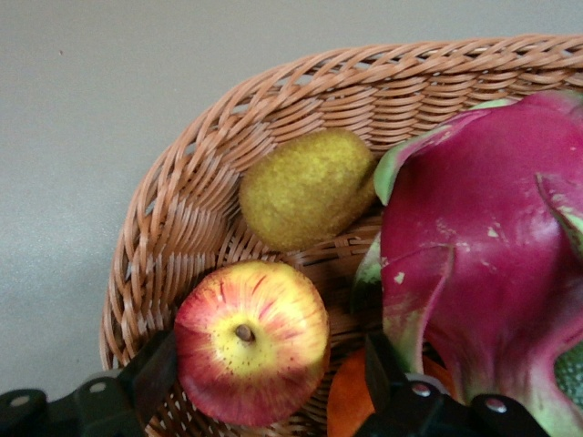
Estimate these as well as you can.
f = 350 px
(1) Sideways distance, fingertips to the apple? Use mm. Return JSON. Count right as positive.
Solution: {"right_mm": -8}
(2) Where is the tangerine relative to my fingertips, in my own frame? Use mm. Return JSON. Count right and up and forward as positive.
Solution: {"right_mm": 36, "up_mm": -19, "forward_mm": -7}
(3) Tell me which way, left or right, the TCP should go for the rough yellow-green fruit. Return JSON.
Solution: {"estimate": "right"}
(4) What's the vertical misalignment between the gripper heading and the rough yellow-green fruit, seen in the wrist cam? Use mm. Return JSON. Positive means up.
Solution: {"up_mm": 78}
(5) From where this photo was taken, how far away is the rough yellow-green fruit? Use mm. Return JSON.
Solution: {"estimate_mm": 149}
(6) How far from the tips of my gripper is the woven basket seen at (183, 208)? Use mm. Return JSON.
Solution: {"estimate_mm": 79}
